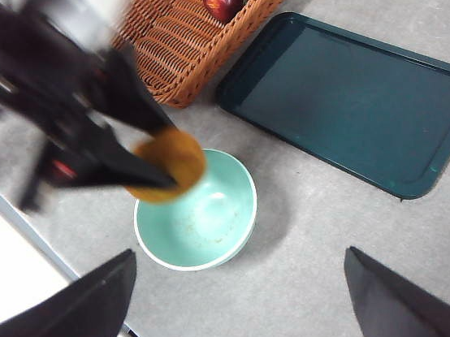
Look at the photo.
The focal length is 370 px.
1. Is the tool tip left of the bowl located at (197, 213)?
no
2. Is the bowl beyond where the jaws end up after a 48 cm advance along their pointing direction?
no
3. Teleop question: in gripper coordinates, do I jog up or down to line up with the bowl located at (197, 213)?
down
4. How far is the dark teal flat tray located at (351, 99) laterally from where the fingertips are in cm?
right: 12.4 cm
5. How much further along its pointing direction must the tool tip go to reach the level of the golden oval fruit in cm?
14.8 cm
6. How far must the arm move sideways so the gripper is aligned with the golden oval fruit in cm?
left: 5.3 cm
